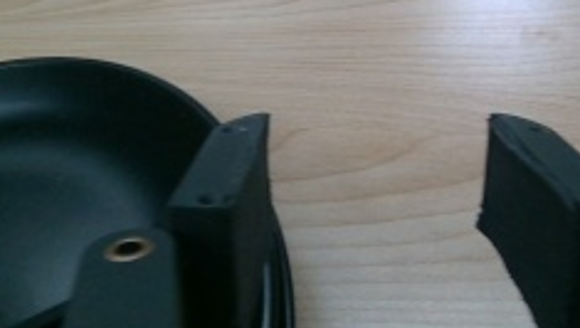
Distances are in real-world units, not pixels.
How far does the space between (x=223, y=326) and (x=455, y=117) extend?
0.158m

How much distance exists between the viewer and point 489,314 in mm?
165

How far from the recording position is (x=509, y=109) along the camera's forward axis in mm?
209

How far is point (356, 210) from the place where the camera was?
197mm

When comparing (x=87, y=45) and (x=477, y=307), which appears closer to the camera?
(x=477, y=307)

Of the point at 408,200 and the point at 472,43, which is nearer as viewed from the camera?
the point at 408,200

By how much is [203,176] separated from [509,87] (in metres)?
0.172

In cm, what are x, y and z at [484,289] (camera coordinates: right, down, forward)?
(6.2, 4.0, 16.9)

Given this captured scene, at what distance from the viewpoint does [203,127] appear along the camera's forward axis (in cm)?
17.8

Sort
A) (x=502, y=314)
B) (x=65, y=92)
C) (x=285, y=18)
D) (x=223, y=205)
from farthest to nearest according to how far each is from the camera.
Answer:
(x=285, y=18) → (x=65, y=92) → (x=502, y=314) → (x=223, y=205)

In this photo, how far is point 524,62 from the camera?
22.2 cm

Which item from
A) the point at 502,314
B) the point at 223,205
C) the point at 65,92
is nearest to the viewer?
the point at 223,205

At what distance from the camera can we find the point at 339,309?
17.6cm

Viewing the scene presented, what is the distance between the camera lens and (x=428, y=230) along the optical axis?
186mm

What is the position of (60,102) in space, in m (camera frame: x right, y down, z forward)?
(-0.088, -0.024, 0.214)

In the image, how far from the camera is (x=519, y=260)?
0.087 meters

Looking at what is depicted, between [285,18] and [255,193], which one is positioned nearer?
[255,193]

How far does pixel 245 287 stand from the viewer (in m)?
0.083

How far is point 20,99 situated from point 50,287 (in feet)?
0.254

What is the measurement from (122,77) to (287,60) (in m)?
0.082

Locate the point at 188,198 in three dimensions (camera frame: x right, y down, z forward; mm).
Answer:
(-14, 5, 78)

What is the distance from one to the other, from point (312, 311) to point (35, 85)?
0.449ft

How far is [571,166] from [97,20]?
0.281 metres
